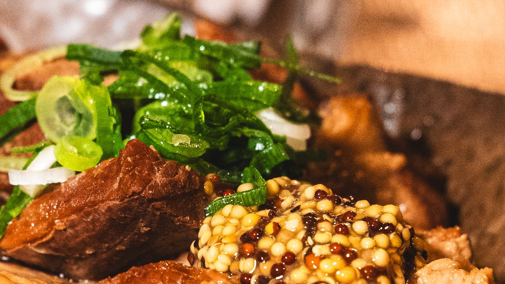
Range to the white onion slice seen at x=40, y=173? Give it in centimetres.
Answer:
28.4 centimetres
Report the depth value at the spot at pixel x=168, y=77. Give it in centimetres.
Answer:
28.9 centimetres
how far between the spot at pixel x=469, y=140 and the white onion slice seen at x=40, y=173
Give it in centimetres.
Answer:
9.1 centimetres
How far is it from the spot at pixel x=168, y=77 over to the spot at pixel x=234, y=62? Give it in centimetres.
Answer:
1.4 centimetres
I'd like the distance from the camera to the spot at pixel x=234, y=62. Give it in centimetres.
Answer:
29.3 centimetres
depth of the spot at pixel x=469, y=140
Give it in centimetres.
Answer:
31.1 centimetres
